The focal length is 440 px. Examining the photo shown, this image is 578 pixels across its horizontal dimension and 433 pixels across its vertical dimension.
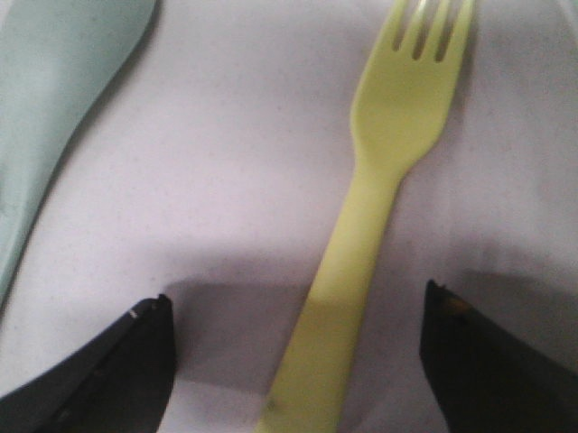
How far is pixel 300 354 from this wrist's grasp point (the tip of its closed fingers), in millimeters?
11

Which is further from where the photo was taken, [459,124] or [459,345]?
[459,124]

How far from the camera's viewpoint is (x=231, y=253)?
0.440 ft

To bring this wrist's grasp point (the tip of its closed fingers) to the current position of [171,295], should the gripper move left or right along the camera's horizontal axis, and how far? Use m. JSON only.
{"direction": "left", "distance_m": 0.037}

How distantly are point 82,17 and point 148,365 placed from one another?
9.3cm

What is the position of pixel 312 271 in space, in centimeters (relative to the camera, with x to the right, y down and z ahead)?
(0.8, 1.9, 13.2)

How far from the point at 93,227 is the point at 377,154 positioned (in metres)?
0.087

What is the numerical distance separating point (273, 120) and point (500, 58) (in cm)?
6.9

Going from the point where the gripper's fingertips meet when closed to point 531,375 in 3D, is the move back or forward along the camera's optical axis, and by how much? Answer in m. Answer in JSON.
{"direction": "back", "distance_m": 0.043}

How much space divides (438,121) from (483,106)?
1.9 centimetres

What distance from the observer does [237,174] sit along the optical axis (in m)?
0.135

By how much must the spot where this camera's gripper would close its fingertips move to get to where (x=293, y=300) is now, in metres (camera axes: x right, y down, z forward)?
(-0.001, -0.004, 0.013)

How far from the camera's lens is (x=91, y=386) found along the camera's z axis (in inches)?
2.96

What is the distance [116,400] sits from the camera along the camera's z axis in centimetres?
8.4

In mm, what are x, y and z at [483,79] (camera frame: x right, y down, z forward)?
(58, -37, 131)

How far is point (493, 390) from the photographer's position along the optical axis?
3.12 inches

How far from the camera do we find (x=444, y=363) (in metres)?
0.101

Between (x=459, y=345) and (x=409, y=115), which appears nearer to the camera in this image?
(x=459, y=345)

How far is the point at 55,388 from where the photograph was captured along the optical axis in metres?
0.074

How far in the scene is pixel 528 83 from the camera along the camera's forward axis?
5.18 inches

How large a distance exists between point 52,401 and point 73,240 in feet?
0.246

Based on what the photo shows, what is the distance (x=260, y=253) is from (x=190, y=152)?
3.8 cm

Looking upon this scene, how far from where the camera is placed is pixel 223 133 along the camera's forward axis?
135 mm

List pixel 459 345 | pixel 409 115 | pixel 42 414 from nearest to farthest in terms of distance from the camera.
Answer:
pixel 42 414 < pixel 459 345 < pixel 409 115

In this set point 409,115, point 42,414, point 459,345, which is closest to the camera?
point 42,414

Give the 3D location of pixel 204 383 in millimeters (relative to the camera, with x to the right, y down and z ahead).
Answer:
(-24, 51, 130)

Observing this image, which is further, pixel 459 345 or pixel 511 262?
pixel 511 262
